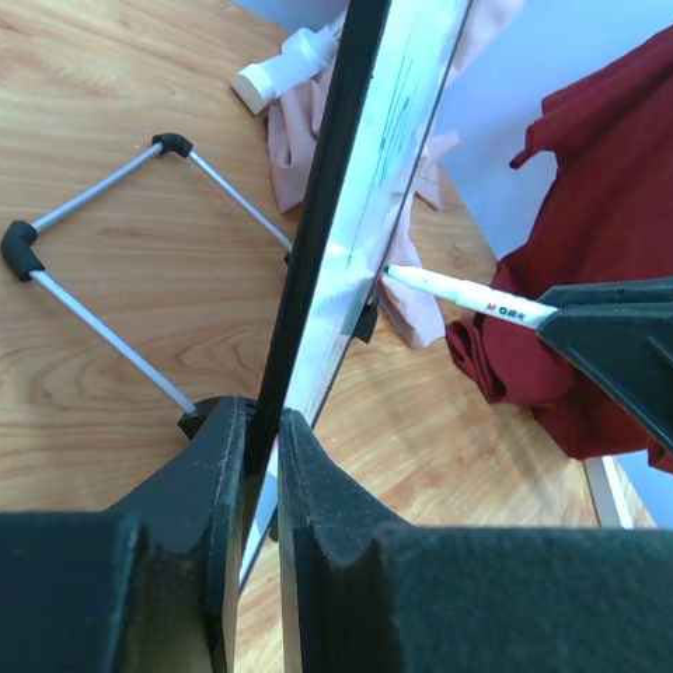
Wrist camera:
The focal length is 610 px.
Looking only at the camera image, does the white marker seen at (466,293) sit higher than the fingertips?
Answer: Yes.
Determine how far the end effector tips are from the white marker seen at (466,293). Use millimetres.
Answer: About 121 mm straight-line.
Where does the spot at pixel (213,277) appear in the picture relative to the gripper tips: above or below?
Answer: In the picture, the spot at pixel (213,277) is above the gripper tips.
